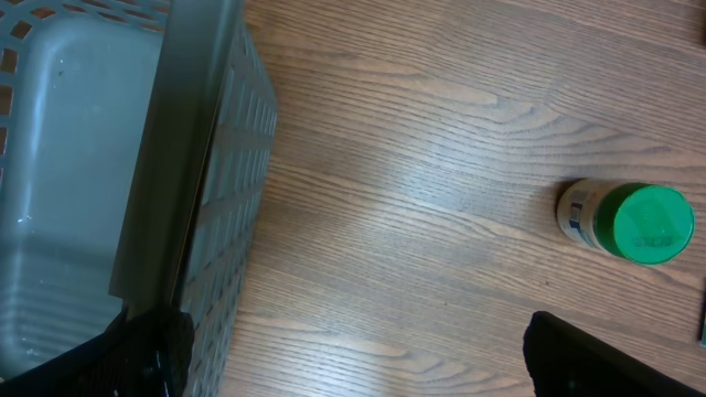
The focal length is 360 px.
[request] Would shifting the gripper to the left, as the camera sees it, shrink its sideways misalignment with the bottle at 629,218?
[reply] No.
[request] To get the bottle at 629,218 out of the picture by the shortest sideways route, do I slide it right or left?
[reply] Right.
